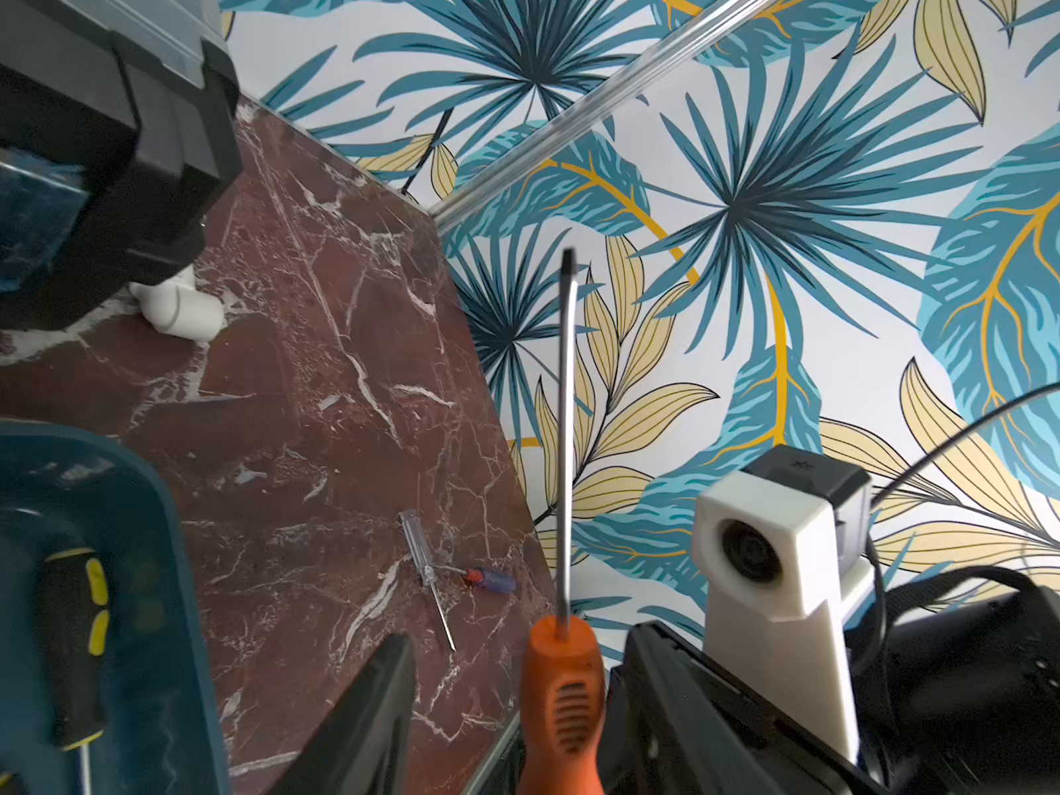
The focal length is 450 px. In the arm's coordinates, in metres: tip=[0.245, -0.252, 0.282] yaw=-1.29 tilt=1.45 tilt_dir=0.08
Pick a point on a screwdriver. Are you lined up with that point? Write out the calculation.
Screwdriver: at (71, 591)
Where the gripper would land if lowered straight down: (518, 647)
Gap right in the picture ~ -0.019 m
Gap up in the picture ~ 0.066 m
Picture right, in the arm's axes = (cos(yaw), sin(yaw)) = (cos(-1.29), sin(-1.29)) = (0.277, -0.961)
Picture up, in the arm's axes = (-sin(yaw), cos(yaw)) = (0.961, 0.277)
Move = gap right * picture right + gap up * picture up = -0.019 * (0.277, -0.961) + 0.066 * (0.961, 0.277) = (0.058, 0.037) m
Goal = tip + move = (0.245, -0.252) + (0.058, 0.037) = (0.303, -0.215) m
Distance to move = sqrt(0.058**2 + 0.037**2) = 0.069 m
Lined up (within 0.02 m)? 0.069 >= 0.02, so no
